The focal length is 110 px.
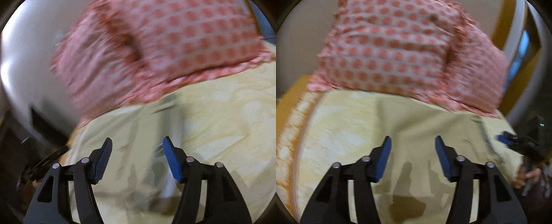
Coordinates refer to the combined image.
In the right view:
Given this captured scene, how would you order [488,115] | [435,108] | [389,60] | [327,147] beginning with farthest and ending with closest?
[488,115]
[435,108]
[389,60]
[327,147]

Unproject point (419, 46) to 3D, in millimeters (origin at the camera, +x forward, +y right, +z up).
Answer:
(276, 17, 202)

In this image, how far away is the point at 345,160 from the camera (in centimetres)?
14.2

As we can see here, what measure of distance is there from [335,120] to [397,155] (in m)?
0.159

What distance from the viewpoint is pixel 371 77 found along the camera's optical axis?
27.6 centimetres

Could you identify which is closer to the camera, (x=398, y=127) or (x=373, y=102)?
(x=398, y=127)

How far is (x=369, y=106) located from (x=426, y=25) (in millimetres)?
302

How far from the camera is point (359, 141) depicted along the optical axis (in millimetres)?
180

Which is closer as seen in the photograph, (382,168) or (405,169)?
(382,168)

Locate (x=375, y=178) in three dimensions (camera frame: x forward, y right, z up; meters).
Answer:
(0.062, -0.027, -0.047)

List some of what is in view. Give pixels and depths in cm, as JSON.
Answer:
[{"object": "yellow patterned bed cover", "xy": [341, 124], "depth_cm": 19.0}]

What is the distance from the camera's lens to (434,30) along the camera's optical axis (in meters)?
0.265

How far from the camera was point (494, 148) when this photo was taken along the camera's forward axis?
0.288m

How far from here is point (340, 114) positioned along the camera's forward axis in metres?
0.207

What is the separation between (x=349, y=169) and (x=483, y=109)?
1.856ft

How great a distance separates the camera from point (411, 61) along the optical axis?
0.957ft

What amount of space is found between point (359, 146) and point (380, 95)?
17.6 centimetres

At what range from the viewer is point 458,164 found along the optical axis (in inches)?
2.84
